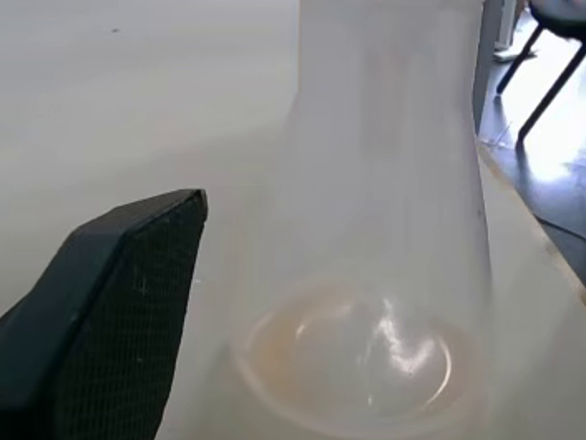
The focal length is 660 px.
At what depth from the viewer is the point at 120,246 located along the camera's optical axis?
7.6 cm

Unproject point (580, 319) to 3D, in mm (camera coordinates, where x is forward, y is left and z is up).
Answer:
(230, -104, -37)

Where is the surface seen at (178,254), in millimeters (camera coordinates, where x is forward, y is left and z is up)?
(92, 15, -5)

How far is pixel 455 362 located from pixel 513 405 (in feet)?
0.072

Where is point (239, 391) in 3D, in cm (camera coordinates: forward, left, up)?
(20.0, 1.5, -5.0)

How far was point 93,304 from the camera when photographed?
69 millimetres

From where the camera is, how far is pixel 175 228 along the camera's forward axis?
91 millimetres

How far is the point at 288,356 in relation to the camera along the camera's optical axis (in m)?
0.208

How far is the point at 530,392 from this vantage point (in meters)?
0.200

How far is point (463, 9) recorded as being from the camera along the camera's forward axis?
0.137 metres

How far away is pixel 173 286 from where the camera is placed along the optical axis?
0.297 ft

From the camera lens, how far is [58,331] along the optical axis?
65 millimetres

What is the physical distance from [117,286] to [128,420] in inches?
0.61

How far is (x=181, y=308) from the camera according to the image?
9.4 centimetres
